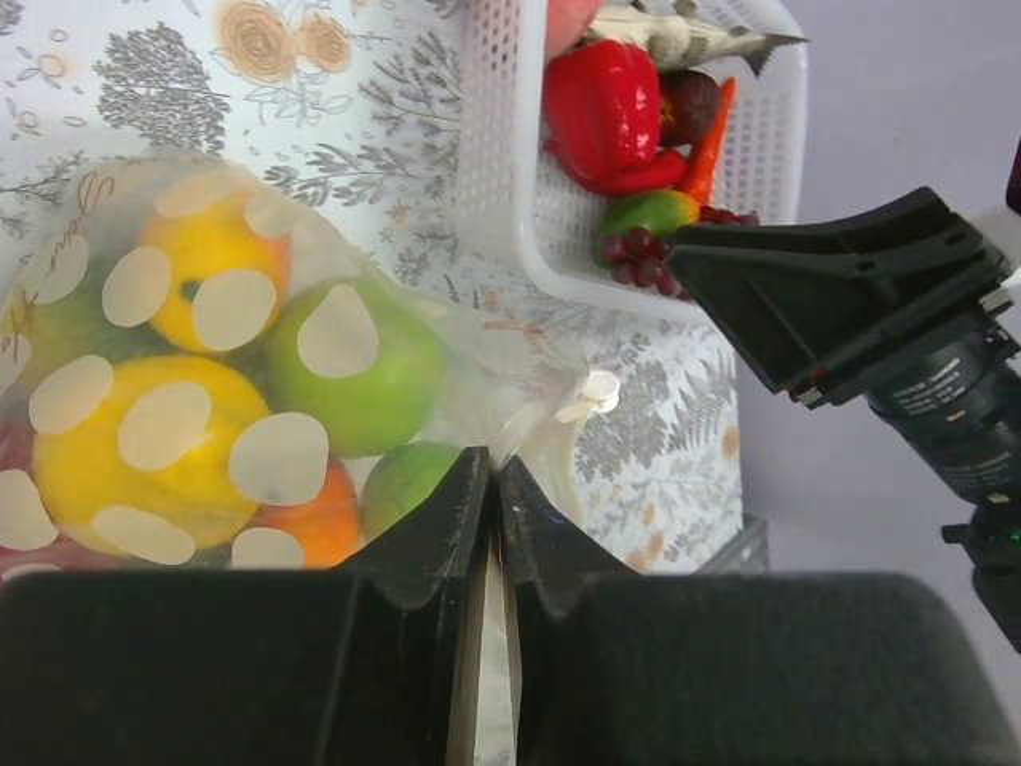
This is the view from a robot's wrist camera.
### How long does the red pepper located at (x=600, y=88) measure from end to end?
It's about 113 mm long.

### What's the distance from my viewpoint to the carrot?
Estimated at 548 mm.

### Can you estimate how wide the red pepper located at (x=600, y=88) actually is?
It measures about 79 mm.

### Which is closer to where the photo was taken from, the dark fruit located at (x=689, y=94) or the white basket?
The nearer one is the white basket.

